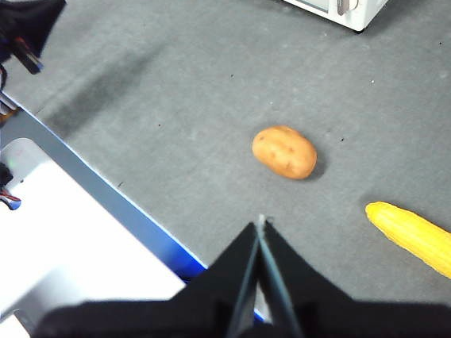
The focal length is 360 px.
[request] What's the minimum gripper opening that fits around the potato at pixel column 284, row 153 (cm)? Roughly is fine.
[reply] approximately 6cm
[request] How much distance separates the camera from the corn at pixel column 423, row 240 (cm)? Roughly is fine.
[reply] approximately 40cm
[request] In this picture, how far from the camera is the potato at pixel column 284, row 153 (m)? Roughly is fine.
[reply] approximately 0.46m
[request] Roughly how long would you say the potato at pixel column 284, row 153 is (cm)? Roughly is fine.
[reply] approximately 9cm
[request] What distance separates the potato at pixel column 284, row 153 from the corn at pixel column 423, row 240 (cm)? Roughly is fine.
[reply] approximately 19cm
